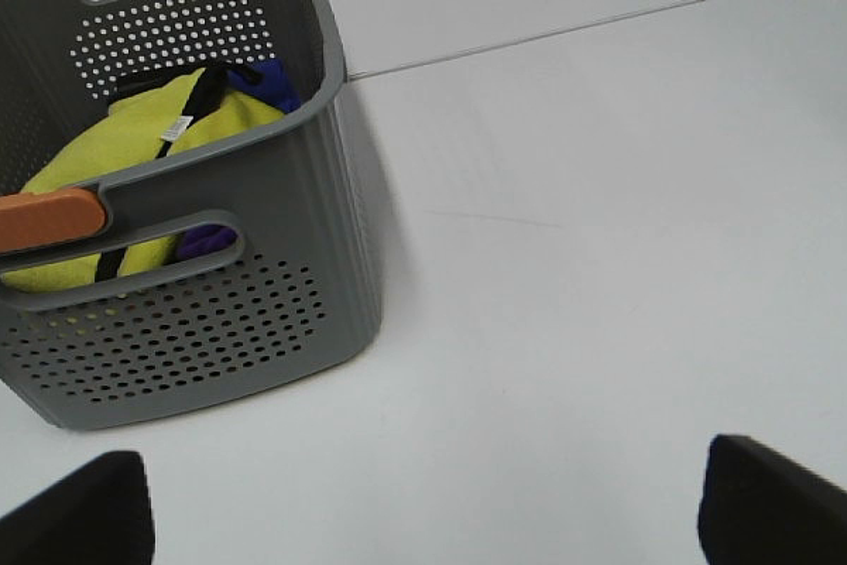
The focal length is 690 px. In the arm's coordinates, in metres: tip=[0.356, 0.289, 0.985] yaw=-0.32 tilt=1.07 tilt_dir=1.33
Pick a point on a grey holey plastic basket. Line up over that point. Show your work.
Grey holey plastic basket: at (185, 324)
Spot straight below the gripper: below the picture
Error right in the picture ≈ -0.143 m
Error up in the picture ≈ 0.179 m
Picture right, in the arm's axes = (cos(yaw), sin(yaw)) = (cos(-0.32), sin(-0.32)) = (0.949, -0.315)
Picture up, in the arm's axes = (-sin(yaw), cos(yaw)) = (0.315, 0.949)
Move = error right · picture right + error up · picture up = -0.143 · (0.949, -0.315) + 0.179 · (0.315, 0.949) = (-0.079, 0.215) m
New position = tip + move = (0.356, 0.289) + (-0.079, 0.215) = (0.277, 0.504) m
Distance to move = √((-0.079)² + 0.215²) = 0.229 m
Lined up before the move (within 0.02 m)? 0.229 ≥ 0.02, so no
